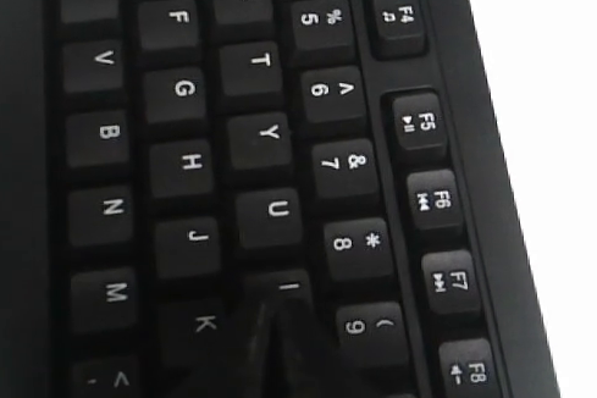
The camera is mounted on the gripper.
Question: Robot self-check: advance 7cm in gripper direction; still short of the keyboard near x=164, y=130?
Answer: no

Question: lateral delta fingertips to the keyboard
Tell me briefly.
Answer: Roughly 2.5cm to the left for the keyboard.

